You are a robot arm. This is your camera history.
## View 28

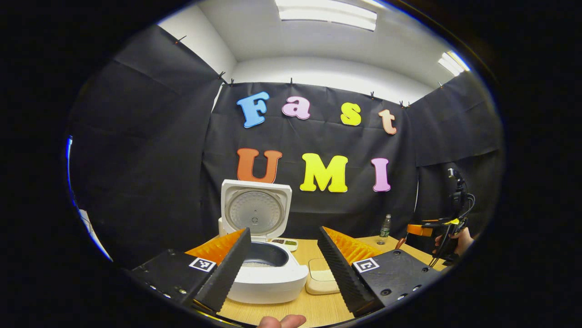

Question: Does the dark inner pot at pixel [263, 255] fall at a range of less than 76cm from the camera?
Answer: Yes.

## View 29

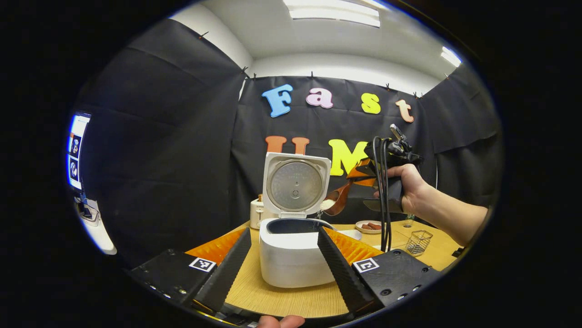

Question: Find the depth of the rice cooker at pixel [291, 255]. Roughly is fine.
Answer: I'd estimate 18cm.

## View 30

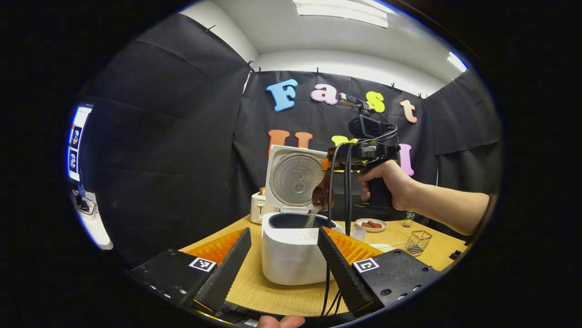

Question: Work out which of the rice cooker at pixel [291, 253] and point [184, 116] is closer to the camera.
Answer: The rice cooker at pixel [291, 253] is closer.

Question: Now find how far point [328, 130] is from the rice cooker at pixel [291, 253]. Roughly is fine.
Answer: Straight line: 92cm.

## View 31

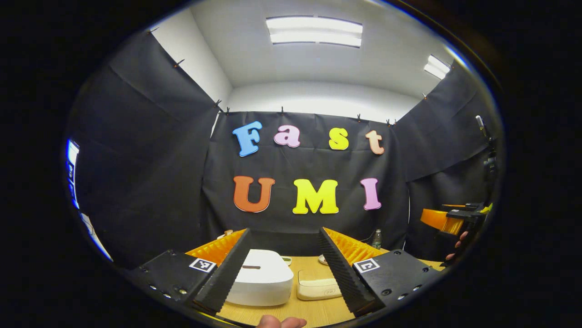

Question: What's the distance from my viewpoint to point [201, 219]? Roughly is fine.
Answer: About 85cm from the camera.

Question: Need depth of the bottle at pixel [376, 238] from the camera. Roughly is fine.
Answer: It's roughly 61cm from the lens.

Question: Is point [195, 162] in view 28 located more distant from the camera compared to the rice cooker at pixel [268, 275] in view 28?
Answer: Yes.

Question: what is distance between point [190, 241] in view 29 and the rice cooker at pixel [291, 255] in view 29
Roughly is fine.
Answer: approx 79cm

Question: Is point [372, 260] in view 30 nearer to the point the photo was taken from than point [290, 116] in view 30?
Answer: Yes.

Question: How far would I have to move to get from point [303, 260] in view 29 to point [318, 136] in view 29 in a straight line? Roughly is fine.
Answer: About 91cm apart.

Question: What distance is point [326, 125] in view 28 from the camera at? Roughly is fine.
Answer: Maybe 97cm.

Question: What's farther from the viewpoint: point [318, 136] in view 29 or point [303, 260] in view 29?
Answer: Point [318, 136] in view 29, it's more distant.

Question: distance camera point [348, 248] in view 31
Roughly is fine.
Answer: Roughly 9cm.

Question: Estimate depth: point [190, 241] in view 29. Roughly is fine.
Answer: 58cm.

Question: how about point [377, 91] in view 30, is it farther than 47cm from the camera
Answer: Yes.

